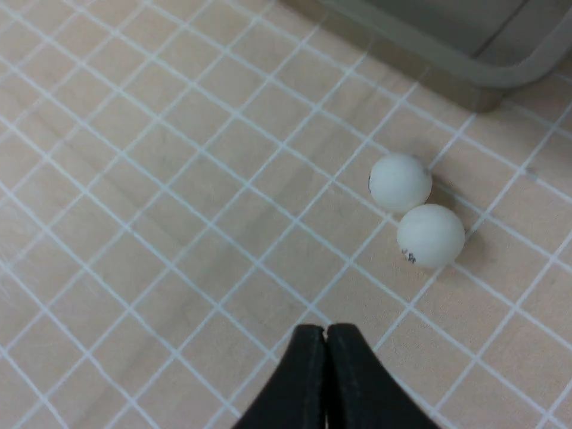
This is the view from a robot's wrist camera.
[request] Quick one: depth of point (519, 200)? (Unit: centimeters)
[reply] The depth is 34.3cm.
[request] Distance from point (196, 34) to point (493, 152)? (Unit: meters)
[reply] Around 0.256m, point to point.
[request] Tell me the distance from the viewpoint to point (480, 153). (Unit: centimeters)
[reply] It's roughly 36.1cm from the lens.
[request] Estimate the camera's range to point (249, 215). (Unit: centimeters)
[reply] I'd estimate 37.8cm.
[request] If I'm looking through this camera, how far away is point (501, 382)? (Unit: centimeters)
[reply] 30.6cm, roughly.
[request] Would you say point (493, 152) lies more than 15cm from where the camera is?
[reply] Yep
